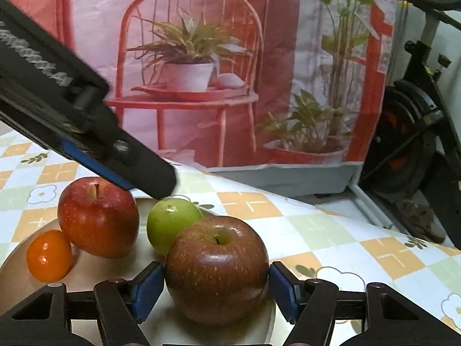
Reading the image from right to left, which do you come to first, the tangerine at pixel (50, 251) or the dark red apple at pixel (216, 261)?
the dark red apple
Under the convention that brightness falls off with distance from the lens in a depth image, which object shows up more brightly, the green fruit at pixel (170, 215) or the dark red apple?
the dark red apple
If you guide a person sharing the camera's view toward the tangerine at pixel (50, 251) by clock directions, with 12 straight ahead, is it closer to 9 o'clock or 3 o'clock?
9 o'clock
